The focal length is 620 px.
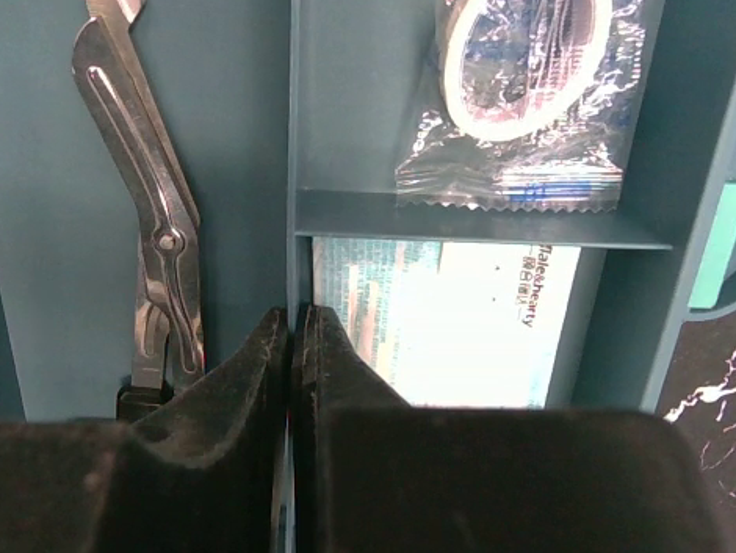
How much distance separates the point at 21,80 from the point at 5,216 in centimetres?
3.1

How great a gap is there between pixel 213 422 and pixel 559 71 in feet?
0.30

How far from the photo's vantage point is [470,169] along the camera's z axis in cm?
12.9

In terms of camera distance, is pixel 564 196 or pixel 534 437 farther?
pixel 564 196

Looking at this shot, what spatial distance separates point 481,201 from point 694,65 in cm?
4.6

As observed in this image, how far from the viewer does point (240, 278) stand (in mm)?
142

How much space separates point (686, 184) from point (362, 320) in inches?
2.81

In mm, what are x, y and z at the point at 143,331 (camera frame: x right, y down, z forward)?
(-51, 13, 139)

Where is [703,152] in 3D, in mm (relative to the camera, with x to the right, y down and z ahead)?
(61, -23, 114)

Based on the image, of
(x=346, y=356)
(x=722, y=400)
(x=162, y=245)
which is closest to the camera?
(x=346, y=356)

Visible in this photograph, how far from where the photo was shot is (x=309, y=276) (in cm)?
13.3

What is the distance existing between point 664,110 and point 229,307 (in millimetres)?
102

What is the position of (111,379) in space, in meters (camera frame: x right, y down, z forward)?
(-0.064, 0.026, 0.152)

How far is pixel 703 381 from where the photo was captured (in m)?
0.29

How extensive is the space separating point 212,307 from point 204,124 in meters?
0.04

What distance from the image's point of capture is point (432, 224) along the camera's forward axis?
12.4 centimetres

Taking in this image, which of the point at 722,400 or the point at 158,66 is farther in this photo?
the point at 722,400

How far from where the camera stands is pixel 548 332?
0.483 ft

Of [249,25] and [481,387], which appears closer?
[249,25]

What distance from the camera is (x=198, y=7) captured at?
11.8cm

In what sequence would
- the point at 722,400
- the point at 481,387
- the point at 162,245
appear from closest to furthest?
the point at 162,245, the point at 481,387, the point at 722,400

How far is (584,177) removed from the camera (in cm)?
13.0

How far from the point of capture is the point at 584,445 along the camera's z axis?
0.03 m
